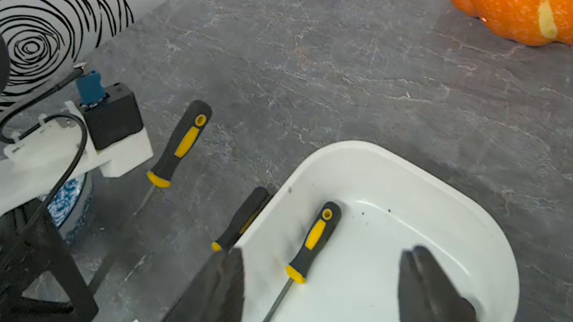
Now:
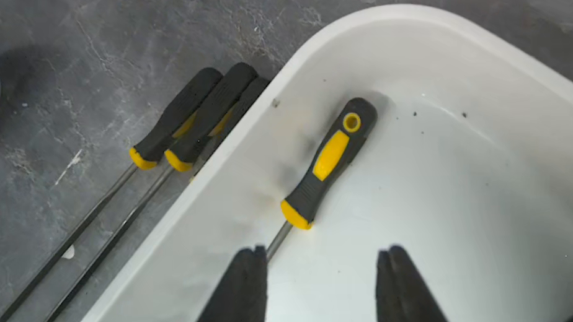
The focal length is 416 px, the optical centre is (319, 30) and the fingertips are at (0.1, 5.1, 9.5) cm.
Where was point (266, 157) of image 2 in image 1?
[279, 233]
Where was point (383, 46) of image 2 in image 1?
[344, 167]
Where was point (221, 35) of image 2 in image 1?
[245, 176]
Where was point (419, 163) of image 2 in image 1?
[366, 240]
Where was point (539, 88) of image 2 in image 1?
[428, 185]
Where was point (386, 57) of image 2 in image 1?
[345, 175]
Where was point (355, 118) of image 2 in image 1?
[329, 212]
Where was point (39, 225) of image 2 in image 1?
[111, 310]
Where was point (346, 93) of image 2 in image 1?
[323, 198]
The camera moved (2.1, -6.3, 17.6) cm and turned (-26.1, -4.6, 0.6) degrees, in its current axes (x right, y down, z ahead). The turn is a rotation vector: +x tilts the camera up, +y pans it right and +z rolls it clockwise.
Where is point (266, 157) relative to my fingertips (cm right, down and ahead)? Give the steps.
In image 1: (279, 233)
Lens distortion: small, but non-square pixels can throw off triangulation
Estimated depth: about 17.2 cm
Right of the camera: about -2.2 cm
Down from the camera: about 4.9 cm
From the fingertips = (right, down, depth) - fingertips = (-2.2, 4.9, 17.2) - (0.1, 5.1, 9.5) = (-2.3, -0.2, 7.7) cm
Is that point where the fingertips would close? no
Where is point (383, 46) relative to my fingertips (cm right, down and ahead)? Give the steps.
In image 1: (344, 167)
Lens distortion: small, but non-square pixels can throw off triangulation
Estimated depth: about 17.2 cm
Right of the camera = (x - centre x) * depth / focal length = (383 - 319) * 17.2 / 416 = 2.6 cm
Down from the camera = (y - centre y) * depth / focal length = (46 - 30) * 17.2 / 416 = 0.7 cm
From the fingertips = (right, down, depth) - fingertips = (2.6, 0.7, 17.2) - (0.1, 5.1, 9.5) = (2.5, -4.4, 7.7) cm
Is that point where the fingertips would close? no
